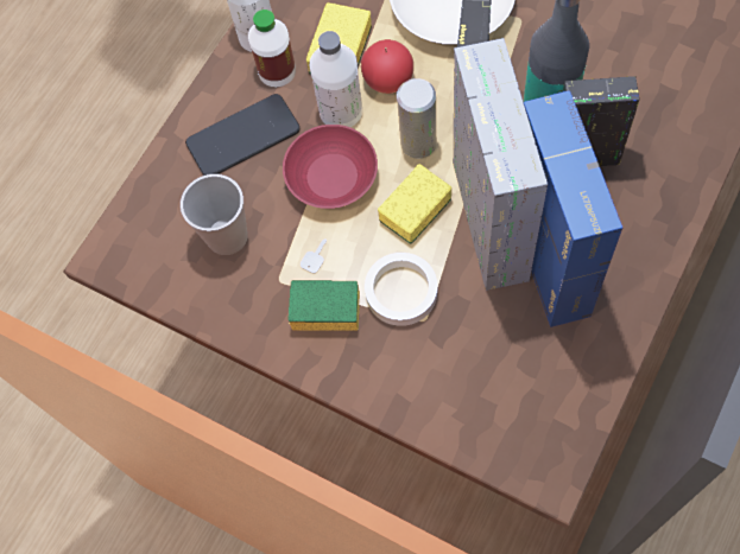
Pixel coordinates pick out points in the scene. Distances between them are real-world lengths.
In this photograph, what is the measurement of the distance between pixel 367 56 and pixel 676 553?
3.797ft

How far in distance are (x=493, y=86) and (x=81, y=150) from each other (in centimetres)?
149.1

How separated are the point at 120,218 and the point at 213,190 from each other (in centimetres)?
16.9

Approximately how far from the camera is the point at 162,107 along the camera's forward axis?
2.501m

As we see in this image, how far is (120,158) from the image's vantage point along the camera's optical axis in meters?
2.453

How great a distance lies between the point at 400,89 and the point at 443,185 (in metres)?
0.147

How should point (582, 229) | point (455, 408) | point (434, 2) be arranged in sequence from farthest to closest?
point (434, 2) > point (455, 408) > point (582, 229)

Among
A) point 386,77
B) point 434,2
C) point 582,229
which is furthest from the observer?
point 434,2

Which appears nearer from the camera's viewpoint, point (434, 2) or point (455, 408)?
point (455, 408)

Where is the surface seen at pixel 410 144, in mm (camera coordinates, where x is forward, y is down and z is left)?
(1483, -188, -57)

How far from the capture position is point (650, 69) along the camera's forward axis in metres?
1.556

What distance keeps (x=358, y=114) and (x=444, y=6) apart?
0.237 m

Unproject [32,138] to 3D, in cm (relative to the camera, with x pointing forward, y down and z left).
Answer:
(249.1, -33.0, 80.1)

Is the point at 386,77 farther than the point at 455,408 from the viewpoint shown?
Yes

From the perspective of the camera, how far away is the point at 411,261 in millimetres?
1432

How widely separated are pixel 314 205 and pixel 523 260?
0.305 meters

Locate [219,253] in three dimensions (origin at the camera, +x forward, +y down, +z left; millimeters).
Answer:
(1477, -33, 212)

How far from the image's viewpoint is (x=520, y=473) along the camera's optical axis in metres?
1.334

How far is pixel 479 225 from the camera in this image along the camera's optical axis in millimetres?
1362

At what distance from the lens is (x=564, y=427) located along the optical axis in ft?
4.442

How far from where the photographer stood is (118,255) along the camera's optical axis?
1.493 metres

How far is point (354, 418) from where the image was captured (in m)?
1.381

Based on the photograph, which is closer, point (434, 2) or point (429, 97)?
point (429, 97)
